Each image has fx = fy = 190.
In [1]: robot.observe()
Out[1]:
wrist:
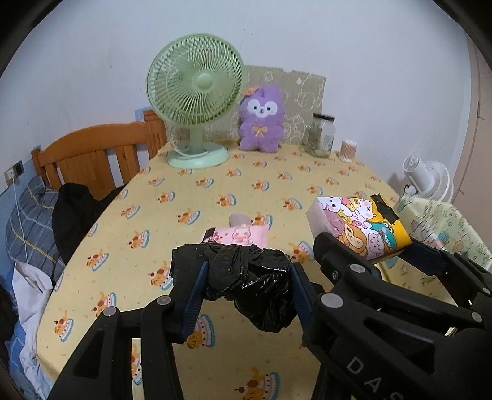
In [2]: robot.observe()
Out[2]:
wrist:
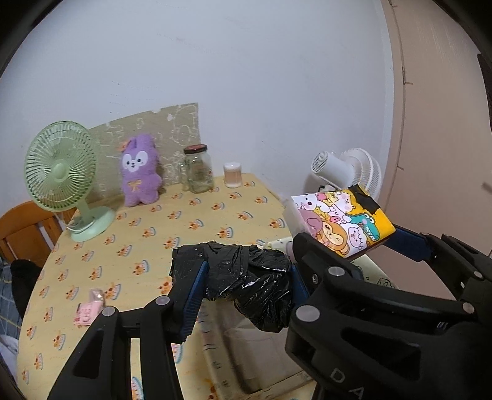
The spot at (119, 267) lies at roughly 304 mm from the camera.
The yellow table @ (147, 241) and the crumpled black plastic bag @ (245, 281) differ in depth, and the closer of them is the crumpled black plastic bag.
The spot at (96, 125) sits 460 mm from the camera.
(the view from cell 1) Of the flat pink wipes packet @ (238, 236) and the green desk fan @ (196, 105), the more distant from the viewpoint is the green desk fan.
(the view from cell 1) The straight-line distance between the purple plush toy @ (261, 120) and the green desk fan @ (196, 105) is 237 mm.
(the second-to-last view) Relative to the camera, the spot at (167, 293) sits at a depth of 181 mm.
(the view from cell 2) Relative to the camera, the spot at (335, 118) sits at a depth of 739 mm.
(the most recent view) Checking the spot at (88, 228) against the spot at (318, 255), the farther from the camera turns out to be the spot at (88, 228).
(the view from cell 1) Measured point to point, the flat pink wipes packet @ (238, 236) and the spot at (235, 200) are 118 mm apart.
